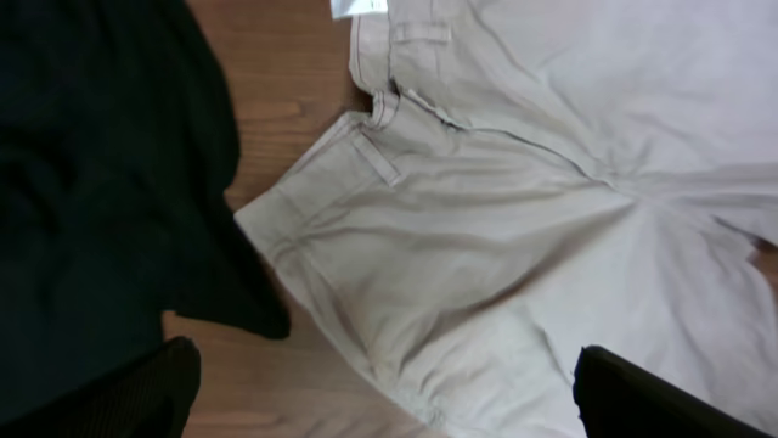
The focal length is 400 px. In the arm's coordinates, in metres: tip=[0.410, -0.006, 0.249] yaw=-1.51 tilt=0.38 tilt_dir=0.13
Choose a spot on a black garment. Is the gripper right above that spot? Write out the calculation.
Black garment: pixel (125, 247)
Spot straight below the gripper: (396, 238)
Offset right in the picture ≈ -0.229 m
Offset up in the picture ≈ -0.009 m
Picture right, in the arm's axes = (cos(yaw), sin(yaw)) = (cos(-1.51), sin(-1.51)) = (0.061, -0.998)
Picture up, in the arm's axes = (-sin(yaw), cos(yaw)) = (0.998, 0.061)
Move = offset right × picture right + offset up × picture up = -0.229 × (0.061, -0.998) + (-0.009) × (0.998, 0.061) = (-0.023, 0.228) m
New position = tip + move = (0.410, -0.006) + (-0.023, 0.228) = (0.387, 0.222) m
Distance to move = √((-0.023)² + 0.228²) = 0.229 m
Lined up (within 0.02 m)? 0.229 ≥ 0.02, so no
